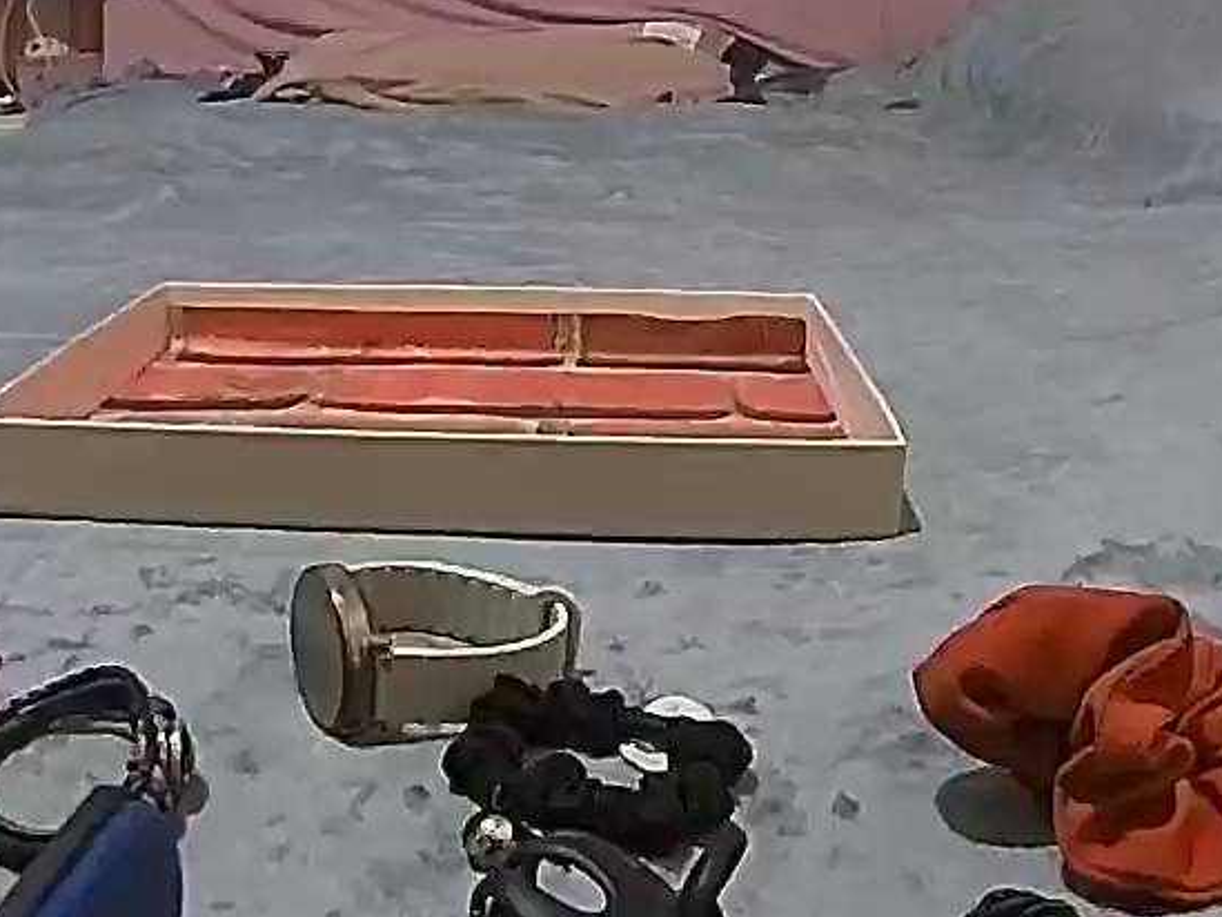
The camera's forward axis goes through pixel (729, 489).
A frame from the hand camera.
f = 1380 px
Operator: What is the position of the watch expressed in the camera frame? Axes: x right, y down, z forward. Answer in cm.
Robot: [-9.0, 6.1, 32.9]
